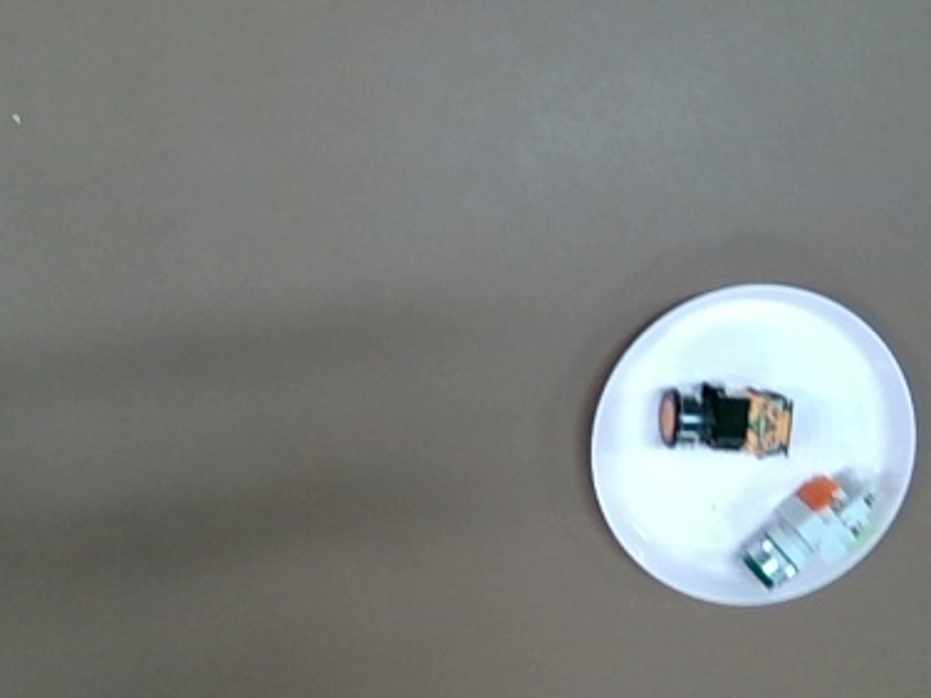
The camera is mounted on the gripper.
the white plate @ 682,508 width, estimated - 184 mm
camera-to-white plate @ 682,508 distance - 558 mm
